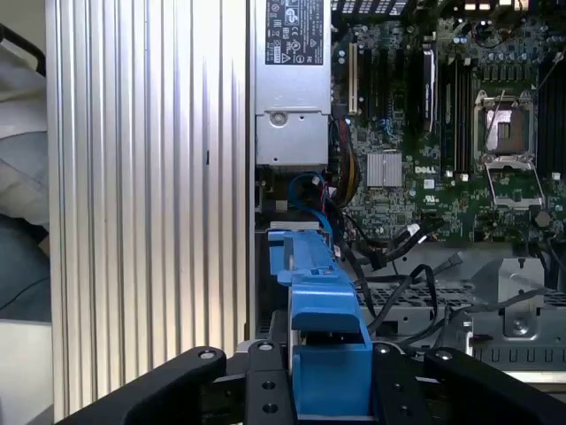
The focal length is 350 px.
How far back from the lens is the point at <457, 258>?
443 millimeters
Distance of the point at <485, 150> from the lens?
440 millimeters
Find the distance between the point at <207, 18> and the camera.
467 millimeters
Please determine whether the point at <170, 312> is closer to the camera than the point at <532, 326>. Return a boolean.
false
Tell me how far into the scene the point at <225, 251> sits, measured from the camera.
478 millimeters
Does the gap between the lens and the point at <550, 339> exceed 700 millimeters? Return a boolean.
false
